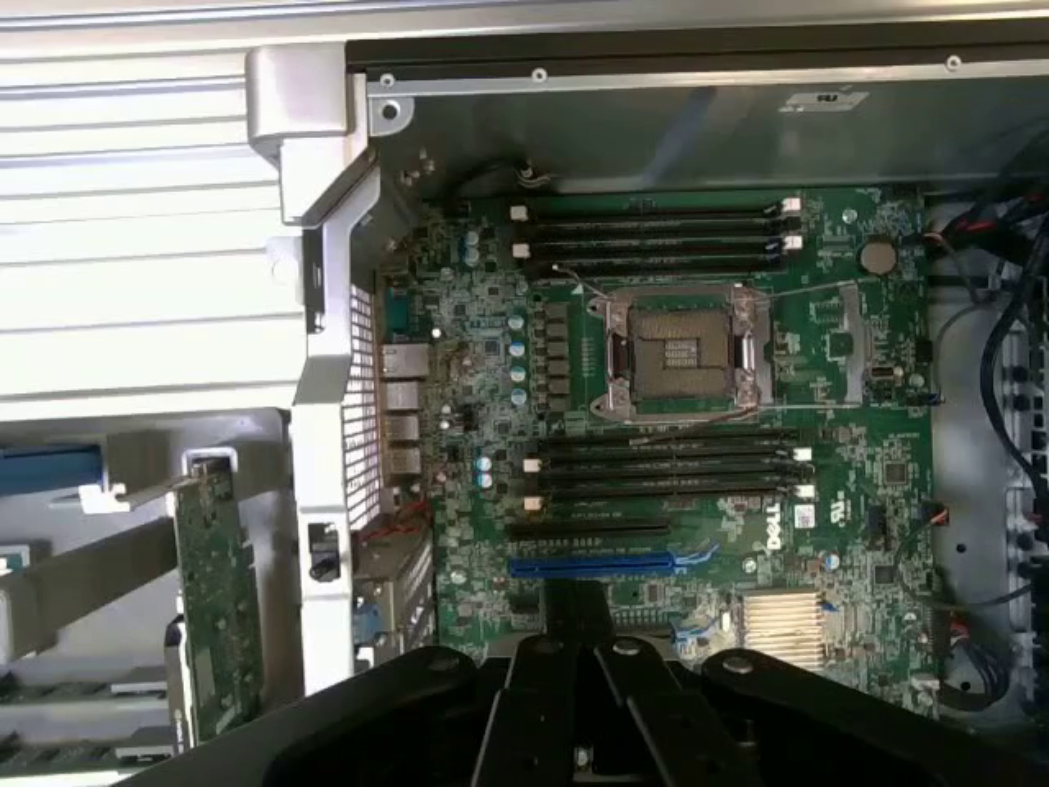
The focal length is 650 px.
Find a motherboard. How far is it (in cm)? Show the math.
Pixel: (661, 397)
Edge pixels: (655, 195), (658, 637)
Span in the image = √((658 - 655)² + (637 - 195)²) = 442 px
True span ≈ 24.7 cm
Distance from the camera = focal length · true span / span in the image = 650 · 24.7 / 442 = 36.3 cm
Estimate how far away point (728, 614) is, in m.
0.364
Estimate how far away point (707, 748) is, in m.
0.076
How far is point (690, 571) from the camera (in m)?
0.363
